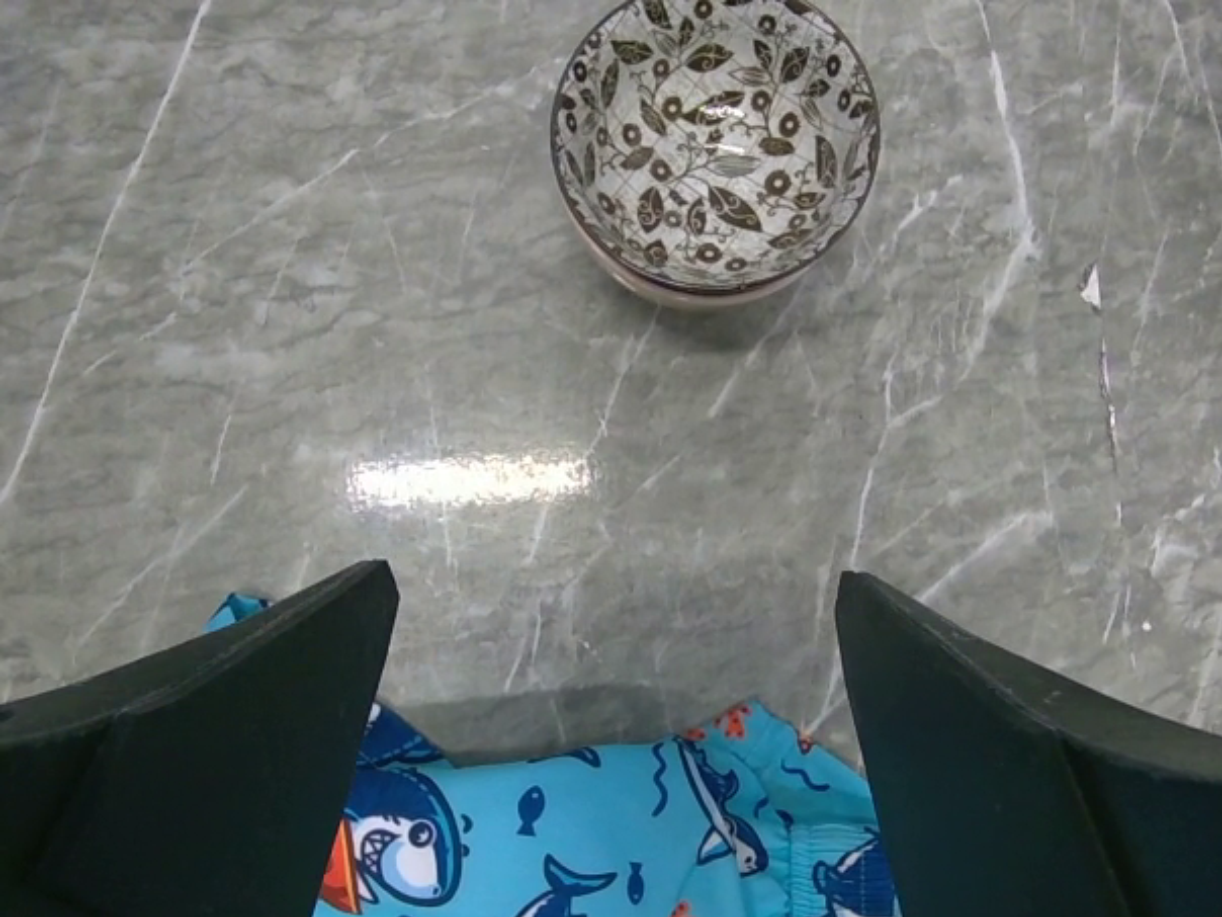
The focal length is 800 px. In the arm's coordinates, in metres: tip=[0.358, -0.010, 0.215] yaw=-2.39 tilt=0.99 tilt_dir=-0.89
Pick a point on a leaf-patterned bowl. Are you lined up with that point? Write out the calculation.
Leaf-patterned bowl: at (717, 122)
Where the gripper would land if it went straight down: (588, 579)
Gap right in the picture ≈ 0.049 m
Gap up in the picture ≈ 0.187 m
Picture right, in the arm's axes = (cos(yaw), sin(yaw)) = (cos(-2.39), sin(-2.39)) = (-0.731, -0.683)
Picture up, in the arm's axes = (-sin(yaw), cos(yaw)) = (0.683, -0.731)
Move = gap right * picture right + gap up * picture up = 0.049 * (-0.731, -0.683) + 0.187 * (0.683, -0.731) = (0.092, -0.170) m
New position = tip + move = (0.358, -0.010) + (0.092, -0.170) = (0.450, -0.180) m
Distance to move = sqrt(0.092^2 + (-0.170)^2) = 0.193 m
Lined up (within 0.02 m)? 0.193 >= 0.02, so no
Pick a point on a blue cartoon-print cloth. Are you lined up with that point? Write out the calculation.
Blue cartoon-print cloth: at (717, 845)
Where the gripper would land if it went straight down: (588, 579)
Gap right in the picture ≈ 0.048 m
Gap up in the picture ≈ -0.097 m
Picture right, in the arm's axes = (cos(yaw), sin(yaw)) = (cos(-2.39), sin(-2.39)) = (-0.731, -0.683)
Picture up, in the arm's axes = (-sin(yaw), cos(yaw)) = (0.683, -0.731)
Move = gap right * picture right + gap up * picture up = 0.048 * (-0.731, -0.683) + (-0.097) * (0.683, -0.731) = (-0.101, 0.038) m
New position = tip + move = (0.358, -0.010) + (-0.101, 0.038) = (0.257, 0.028) m
Distance to move = sqrt((-0.101)^2 + 0.038^2) = 0.108 m
Lined up (within 0.02 m)? 0.108 >= 0.02, so no
